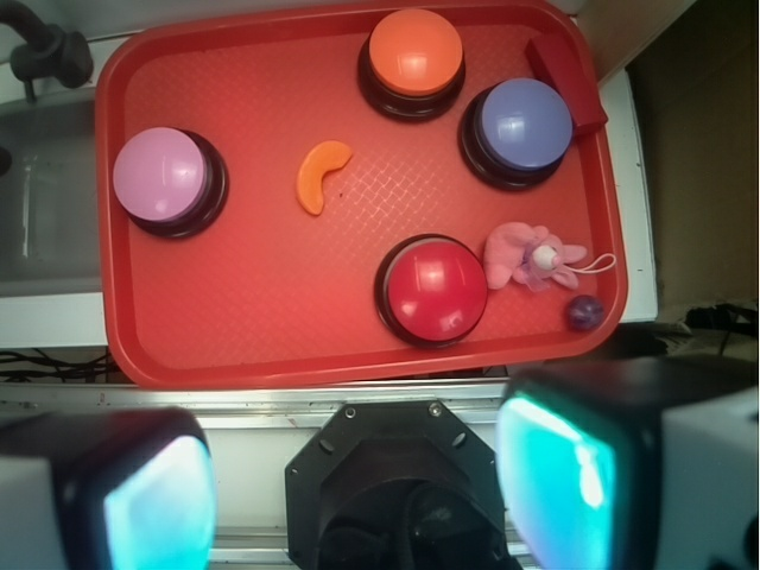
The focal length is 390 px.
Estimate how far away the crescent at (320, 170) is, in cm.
32.0
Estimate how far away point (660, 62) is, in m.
0.32
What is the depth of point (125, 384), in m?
0.30
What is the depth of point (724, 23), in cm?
24.8
